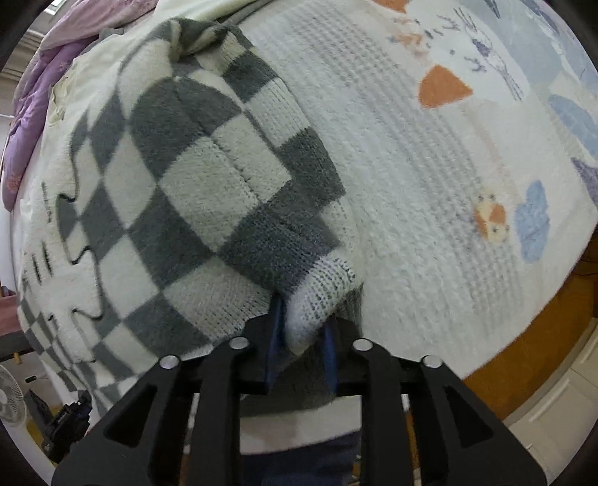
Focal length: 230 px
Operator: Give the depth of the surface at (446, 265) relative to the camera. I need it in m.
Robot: 0.121
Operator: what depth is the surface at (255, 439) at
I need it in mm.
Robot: 149
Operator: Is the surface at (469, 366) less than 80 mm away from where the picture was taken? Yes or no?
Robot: no
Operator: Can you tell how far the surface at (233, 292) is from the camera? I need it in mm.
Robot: 111
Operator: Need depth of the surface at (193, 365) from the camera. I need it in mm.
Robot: 66
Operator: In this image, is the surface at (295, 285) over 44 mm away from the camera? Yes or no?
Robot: yes
